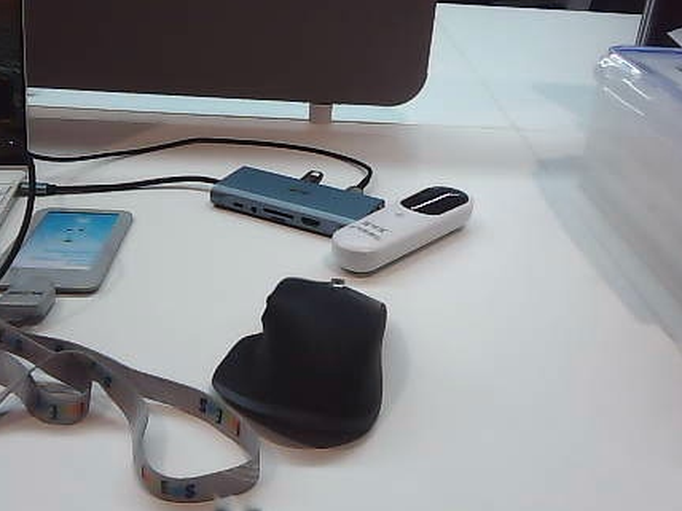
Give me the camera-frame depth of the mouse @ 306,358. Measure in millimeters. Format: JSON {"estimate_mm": 334}
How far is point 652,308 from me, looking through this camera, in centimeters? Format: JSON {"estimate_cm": 46.3}
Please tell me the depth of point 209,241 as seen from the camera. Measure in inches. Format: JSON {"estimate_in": 19.5}
